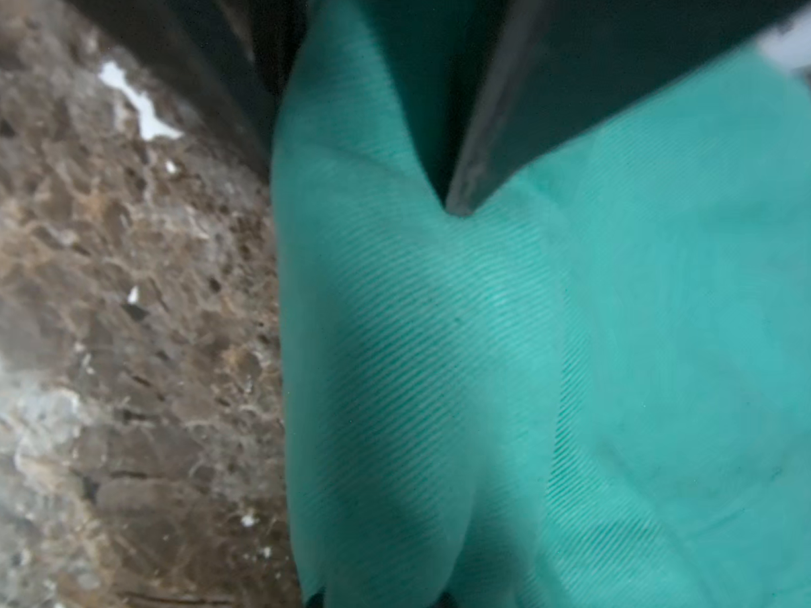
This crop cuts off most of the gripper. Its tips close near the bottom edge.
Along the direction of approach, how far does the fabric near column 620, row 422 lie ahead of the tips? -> 5.5 cm.
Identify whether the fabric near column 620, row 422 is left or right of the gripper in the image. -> Right.
